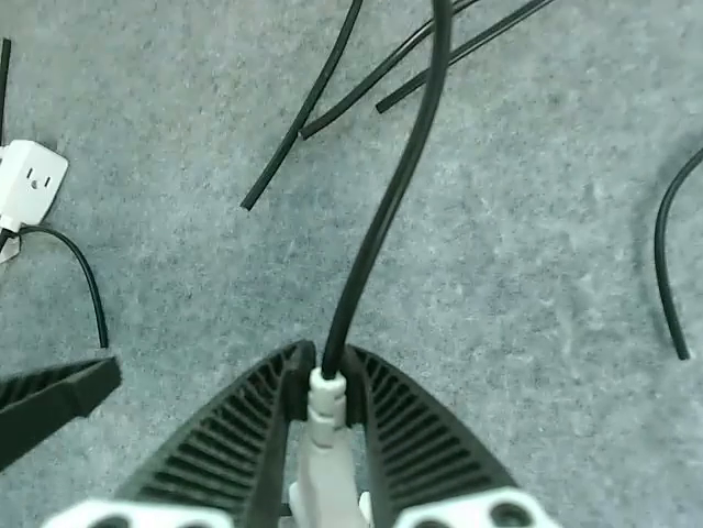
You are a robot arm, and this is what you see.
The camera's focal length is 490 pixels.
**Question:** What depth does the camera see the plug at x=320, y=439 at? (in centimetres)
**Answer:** The depth is 11.6 centimetres.

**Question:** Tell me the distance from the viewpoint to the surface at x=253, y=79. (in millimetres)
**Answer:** Somewhere near 279 millimetres.

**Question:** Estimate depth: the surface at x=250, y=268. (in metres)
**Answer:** It's about 0.252 metres away.

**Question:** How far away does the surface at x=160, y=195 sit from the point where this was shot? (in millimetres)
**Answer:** Around 288 millimetres.

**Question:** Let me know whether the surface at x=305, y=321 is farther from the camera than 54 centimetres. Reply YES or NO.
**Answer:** NO

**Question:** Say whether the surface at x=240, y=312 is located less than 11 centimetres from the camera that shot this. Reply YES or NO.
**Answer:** NO

